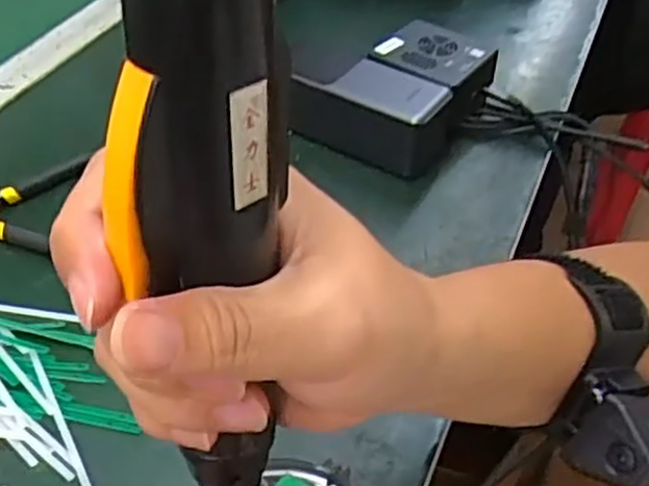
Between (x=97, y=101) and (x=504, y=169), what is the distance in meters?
0.33

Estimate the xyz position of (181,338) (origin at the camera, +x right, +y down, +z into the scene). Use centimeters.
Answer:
(-3.3, 2.2, 16.9)

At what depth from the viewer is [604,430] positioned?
28.3 centimetres

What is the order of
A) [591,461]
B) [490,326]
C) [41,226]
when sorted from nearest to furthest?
[490,326] < [591,461] < [41,226]

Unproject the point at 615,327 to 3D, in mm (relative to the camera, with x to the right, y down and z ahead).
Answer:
(119, 35, 307)

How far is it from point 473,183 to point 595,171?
0.356 feet

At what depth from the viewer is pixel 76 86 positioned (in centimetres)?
61.3

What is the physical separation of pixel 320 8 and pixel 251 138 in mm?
599

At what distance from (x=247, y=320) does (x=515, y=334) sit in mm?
121

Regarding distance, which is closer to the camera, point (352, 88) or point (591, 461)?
point (591, 461)

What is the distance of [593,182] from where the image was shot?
0.56 meters

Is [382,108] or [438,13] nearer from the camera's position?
[382,108]

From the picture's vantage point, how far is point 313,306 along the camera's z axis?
189mm

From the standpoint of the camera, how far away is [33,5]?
0.91 meters

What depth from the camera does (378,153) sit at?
0.53 metres

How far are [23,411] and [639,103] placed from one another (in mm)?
1132

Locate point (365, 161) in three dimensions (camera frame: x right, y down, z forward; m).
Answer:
(0.029, -0.059, 0.539)

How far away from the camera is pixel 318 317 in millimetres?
187

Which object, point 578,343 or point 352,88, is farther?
point 352,88

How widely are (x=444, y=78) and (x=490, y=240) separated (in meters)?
0.13

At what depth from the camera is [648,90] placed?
3.993ft

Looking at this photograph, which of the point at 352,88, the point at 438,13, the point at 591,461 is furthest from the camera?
the point at 438,13

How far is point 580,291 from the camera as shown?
306 millimetres
